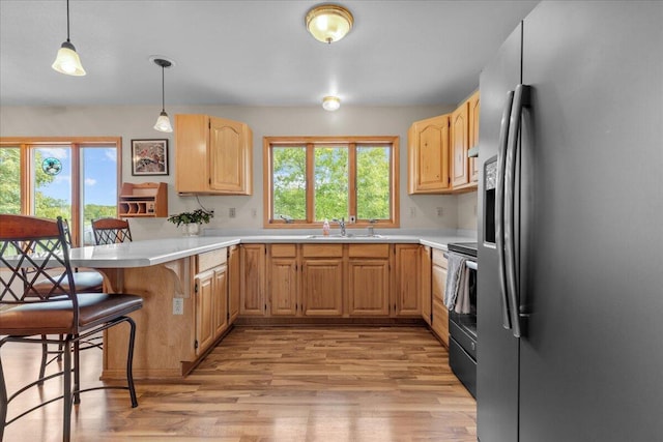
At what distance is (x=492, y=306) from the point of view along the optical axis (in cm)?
113

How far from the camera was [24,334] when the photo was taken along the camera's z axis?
4.70 ft

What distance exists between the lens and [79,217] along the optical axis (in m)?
3.79

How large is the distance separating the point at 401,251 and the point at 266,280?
1.37m

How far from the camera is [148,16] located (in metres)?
2.11

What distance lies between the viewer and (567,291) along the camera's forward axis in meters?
0.74

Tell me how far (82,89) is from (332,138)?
2.66 metres

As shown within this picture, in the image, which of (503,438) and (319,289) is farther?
(319,289)

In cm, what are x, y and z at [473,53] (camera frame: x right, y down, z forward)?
(114, -135, 255)

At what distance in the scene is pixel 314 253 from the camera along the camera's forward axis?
124 inches

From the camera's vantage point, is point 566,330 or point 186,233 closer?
point 566,330

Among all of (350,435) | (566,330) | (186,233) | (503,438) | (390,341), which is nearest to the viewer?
(566,330)

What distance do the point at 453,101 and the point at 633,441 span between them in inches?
141

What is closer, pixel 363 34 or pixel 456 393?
pixel 456 393

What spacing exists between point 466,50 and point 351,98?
50.8 inches

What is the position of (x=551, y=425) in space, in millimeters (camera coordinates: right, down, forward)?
(548, 510, 789)

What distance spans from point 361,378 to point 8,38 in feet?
11.7

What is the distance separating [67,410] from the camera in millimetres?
1465

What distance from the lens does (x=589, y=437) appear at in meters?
0.66

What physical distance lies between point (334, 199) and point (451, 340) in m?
2.08

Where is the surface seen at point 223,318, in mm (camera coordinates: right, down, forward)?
(-931, 838, 2729)

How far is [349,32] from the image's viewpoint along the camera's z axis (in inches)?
89.0

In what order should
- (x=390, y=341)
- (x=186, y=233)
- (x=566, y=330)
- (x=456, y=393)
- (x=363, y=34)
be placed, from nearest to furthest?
(x=566, y=330) < (x=456, y=393) < (x=363, y=34) < (x=390, y=341) < (x=186, y=233)
